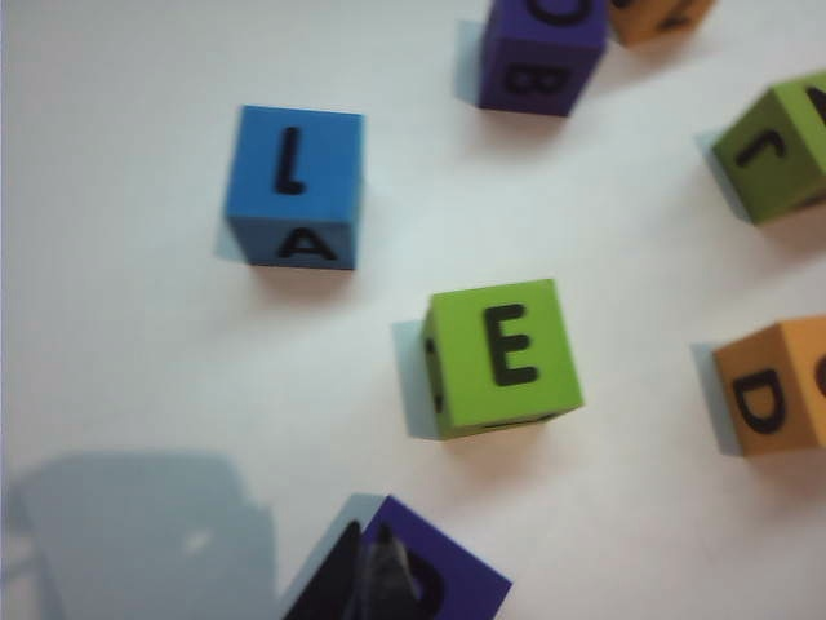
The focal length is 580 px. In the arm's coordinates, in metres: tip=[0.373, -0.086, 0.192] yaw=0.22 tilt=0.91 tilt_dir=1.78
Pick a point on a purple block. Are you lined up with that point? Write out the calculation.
Purple block: at (543, 45)
Spot straight below the gripper: (391, 555)
Gap right in the image ≈ 0.062 m
Gap up in the image ≈ 0.215 m
Image right, in the arm's axes = (cos(yaw), sin(yaw)) = (cos(0.22), sin(0.22)) = (0.976, 0.218)
Image up, in the arm's axes = (-sin(yaw), cos(yaw)) = (-0.218, 0.976)
Move = gap right × image right + gap up × image up = 0.062 × (0.976, 0.218) + 0.215 × (-0.218, 0.976) = (0.014, 0.223) m
Target = tip + move = (0.373, -0.086) + (0.014, 0.223) = (0.387, 0.137) m
Length of the move = √(0.014² + 0.223²) = 0.223 m
Lined up (within 0.02 m)? 0.223 ≥ 0.02, so no
